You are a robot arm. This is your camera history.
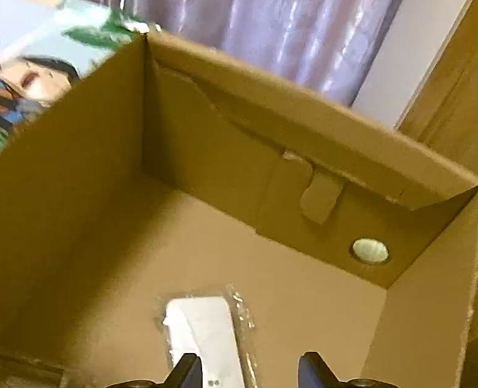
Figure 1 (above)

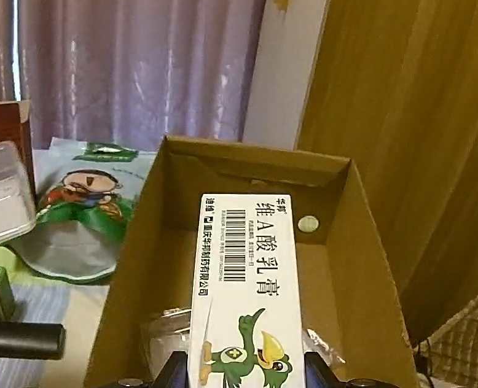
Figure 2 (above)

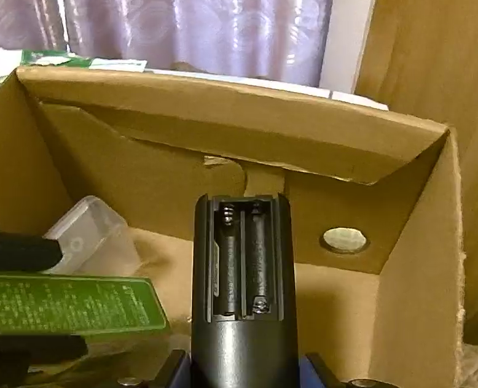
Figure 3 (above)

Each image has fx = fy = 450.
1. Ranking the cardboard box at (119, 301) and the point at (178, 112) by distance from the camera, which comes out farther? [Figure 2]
the point at (178, 112)
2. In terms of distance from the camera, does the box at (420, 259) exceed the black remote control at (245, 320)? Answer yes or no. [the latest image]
yes
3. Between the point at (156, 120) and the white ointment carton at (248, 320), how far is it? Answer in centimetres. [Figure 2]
about 144.7 centimeters
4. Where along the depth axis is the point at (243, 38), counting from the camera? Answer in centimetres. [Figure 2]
about 134.4 centimeters
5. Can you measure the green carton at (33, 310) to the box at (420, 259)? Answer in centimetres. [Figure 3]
about 15.0 centimeters
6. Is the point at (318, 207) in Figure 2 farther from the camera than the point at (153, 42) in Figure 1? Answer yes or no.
yes
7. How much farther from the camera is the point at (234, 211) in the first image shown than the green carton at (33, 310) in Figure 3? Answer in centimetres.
17.5 centimeters
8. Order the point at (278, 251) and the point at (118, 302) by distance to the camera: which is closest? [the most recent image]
the point at (278, 251)
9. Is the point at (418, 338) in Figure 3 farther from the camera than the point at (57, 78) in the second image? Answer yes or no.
no
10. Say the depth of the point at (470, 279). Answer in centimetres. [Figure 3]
about 58.2 centimeters
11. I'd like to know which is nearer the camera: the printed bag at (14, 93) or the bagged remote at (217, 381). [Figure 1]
the bagged remote
